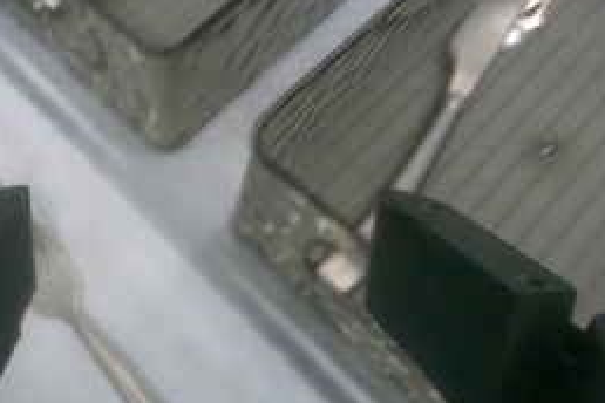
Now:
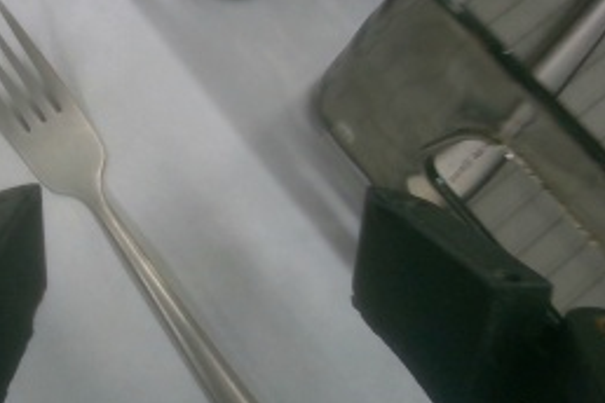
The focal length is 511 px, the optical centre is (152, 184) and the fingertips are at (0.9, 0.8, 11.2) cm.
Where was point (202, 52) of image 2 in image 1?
[148, 196]
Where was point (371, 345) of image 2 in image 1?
out of view
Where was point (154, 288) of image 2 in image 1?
[124, 383]
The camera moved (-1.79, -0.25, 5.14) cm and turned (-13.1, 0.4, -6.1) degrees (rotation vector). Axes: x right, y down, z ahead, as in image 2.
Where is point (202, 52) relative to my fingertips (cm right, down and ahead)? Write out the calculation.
In image 1: (148, 196)
Lens distortion: small
With the camera's turn undone = (148, 196) rotated by (13.1, -0.4, 6.1) degrees = (149, 77)
Parallax in x = 149 - 202 = -53 px
Pixels from centre = 149 - 152 = -3 px
Depth = (focal length * move right - pixels from centre * move ahead) / parallax = (511 * (-1.79) - (-3) * 5.14) / (-53) = (-914.69 - (-15.42)) / (-53) = -899.27 / (-53) = 17.0 cm
Right of the camera = (x - centre x) * depth / focal length = (202 - 152) * 17.0 / 511 = 1.7 cm
Down from the camera = (y - centre y) * depth / focal length = (52 - 184) * 17.0 / 511 = -4.4 cm
From the fingertips = (right, down, depth) - fingertips = (1.7, -4.4, 17.0) - (0.9, 0.8, 11.2) = (0.8, -5.2, 5.8) cm
If I closed now, would that point be between the fingertips? no
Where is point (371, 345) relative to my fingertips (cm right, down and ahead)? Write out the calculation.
In image 1: out of view, so can't triangulate
Depth: about 15.5 cm
Right of the camera = (x - centre x) * depth / focal length = (371 - 152) * 15.5 / 511 = 6.6 cm
Down from the camera = (y - centre y) * depth / focal length = (345 - 184) * 15.5 / 511 = 4.9 cm
From the fingertips = (right, down, depth) - fingertips = (6.6, 4.9, 15.5) - (0.9, 0.8, 11.2) = (5.7, 4.1, 4.3) cm
If I closed now, would that point be between the fingertips? no
